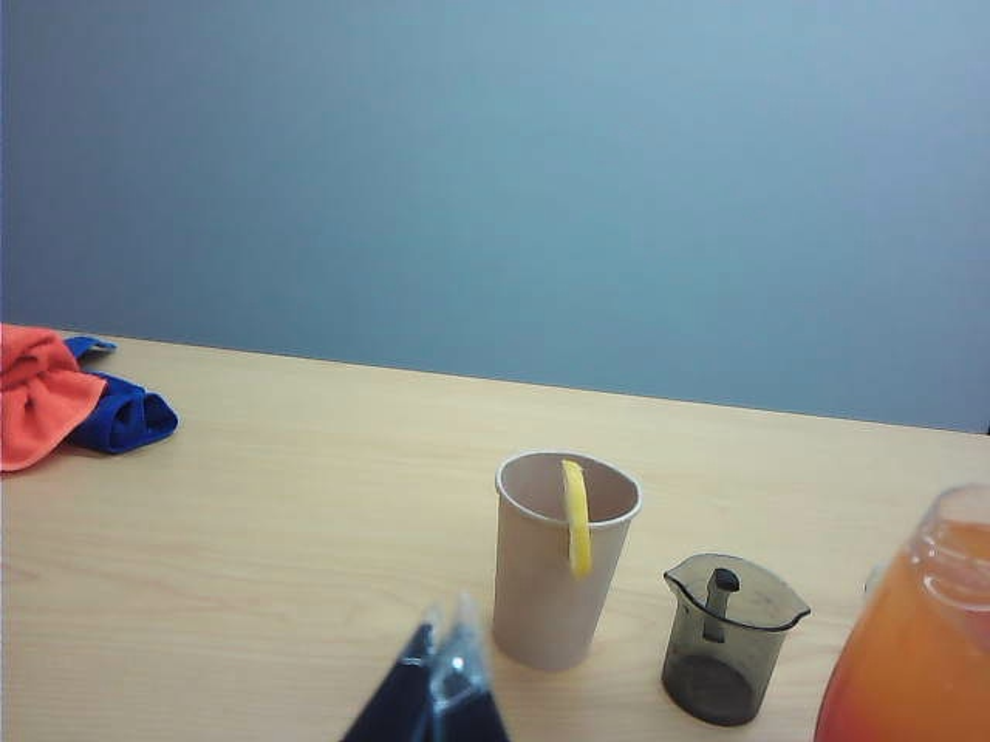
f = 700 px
1. camera frame (x right, y down, z forward): where is the yellow lemon slice relative to the fingertip point, in centimeters?
(3.9, 2.5, 21.5)
2. In the camera frame (x right, y down, z forward), what are the coordinates of the off-white paper cup if the origin is placed at the point where the gripper's fingertips meet? Use centimeters.
(3.7, 5.5, 24.4)
